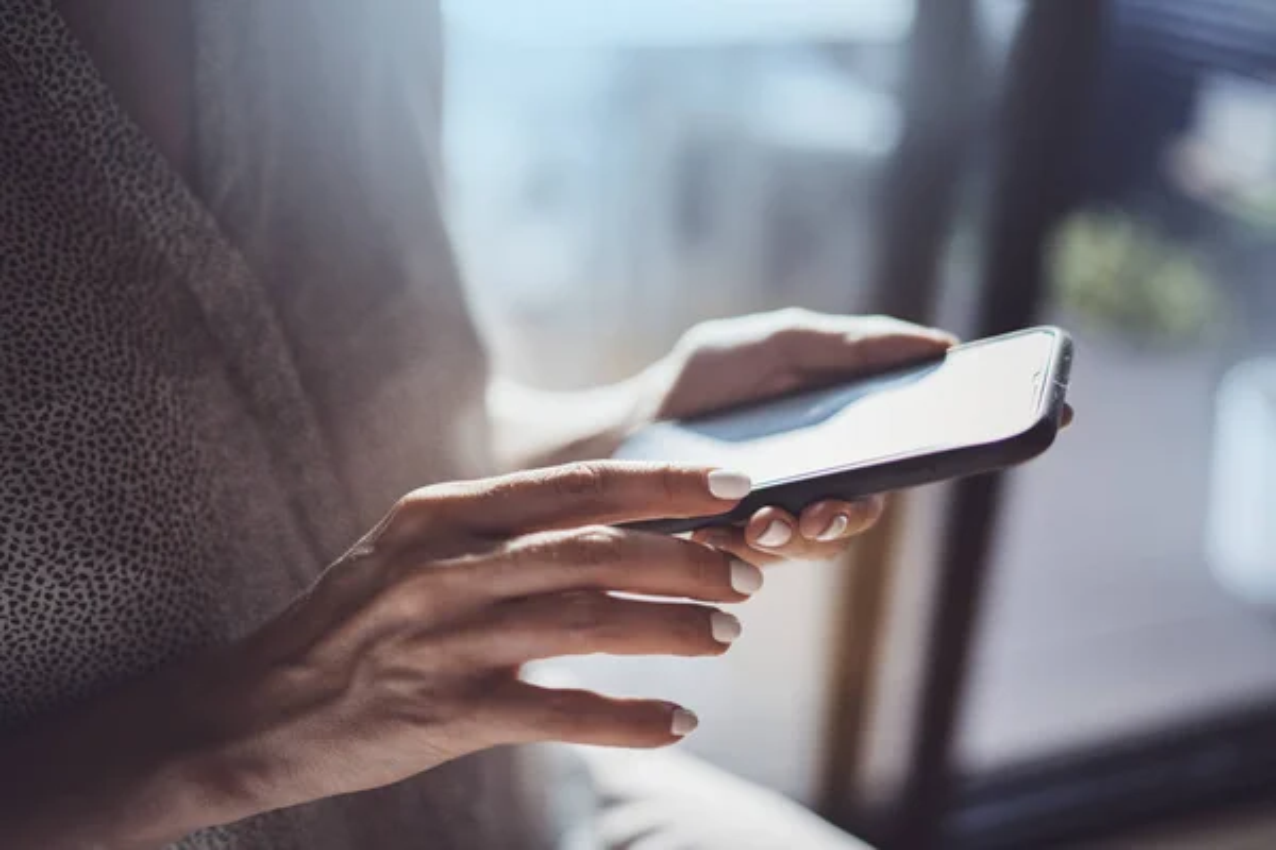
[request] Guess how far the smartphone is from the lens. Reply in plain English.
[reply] The distance from the camera to the smartphone is 478 mm.
